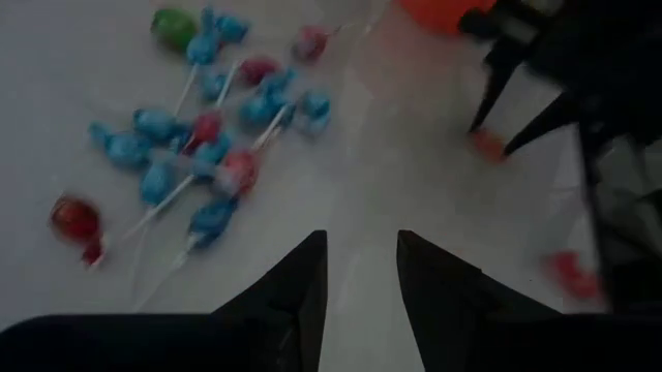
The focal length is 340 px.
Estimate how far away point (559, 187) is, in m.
0.357
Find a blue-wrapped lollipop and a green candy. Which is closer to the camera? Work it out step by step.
Blue-wrapped lollipop: at (127, 148), depth ≈ 19.9 cm
Green candy: at (173, 24), depth ≈ 25.3 cm
Depths: 19.9 < 25.3
Closer: blue-wrapped lollipop
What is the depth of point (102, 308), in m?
0.169
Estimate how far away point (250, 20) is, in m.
0.315
